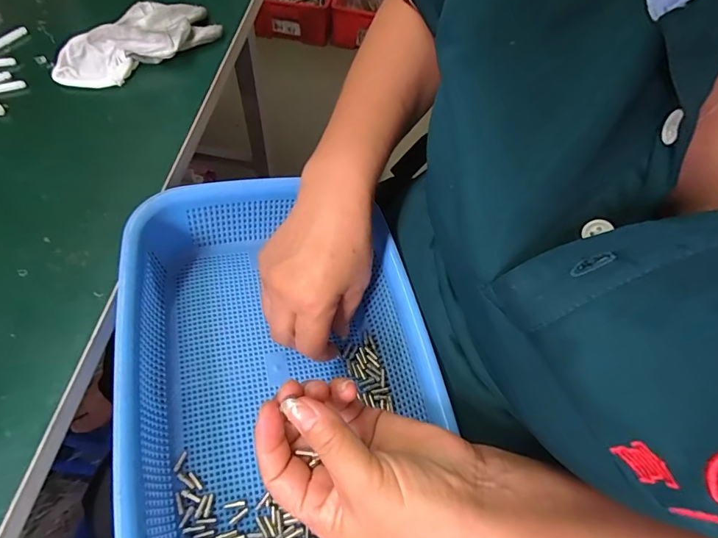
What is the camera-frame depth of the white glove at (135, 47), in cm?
39.8
